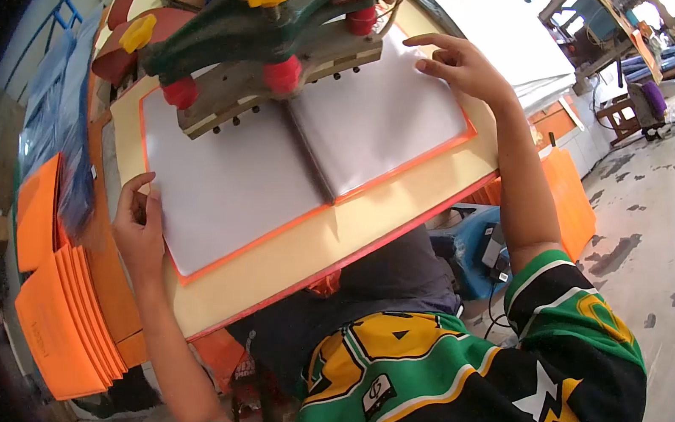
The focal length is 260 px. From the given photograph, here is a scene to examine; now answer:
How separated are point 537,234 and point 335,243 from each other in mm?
295

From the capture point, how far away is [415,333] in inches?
12.37

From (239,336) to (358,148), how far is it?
54.5 cm

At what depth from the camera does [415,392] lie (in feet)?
0.67

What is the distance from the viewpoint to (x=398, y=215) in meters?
0.34

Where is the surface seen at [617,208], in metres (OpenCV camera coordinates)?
(1.208, -0.014, 0.632)

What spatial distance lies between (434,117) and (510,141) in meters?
0.12

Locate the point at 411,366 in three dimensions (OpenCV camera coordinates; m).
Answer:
(0.077, 0.175, 0.245)

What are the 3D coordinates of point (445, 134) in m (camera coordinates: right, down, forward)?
(0.151, -0.110, 0.335)

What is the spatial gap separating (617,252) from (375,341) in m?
0.82

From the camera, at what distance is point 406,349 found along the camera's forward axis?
0.30 meters

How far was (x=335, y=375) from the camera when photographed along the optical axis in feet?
1.04

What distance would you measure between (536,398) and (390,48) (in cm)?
48.5

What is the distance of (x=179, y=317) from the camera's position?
12.26 inches

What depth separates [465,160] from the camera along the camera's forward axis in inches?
13.68

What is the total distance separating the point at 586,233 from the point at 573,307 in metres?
0.78

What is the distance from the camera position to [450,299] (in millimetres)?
470

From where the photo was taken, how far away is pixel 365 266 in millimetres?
498
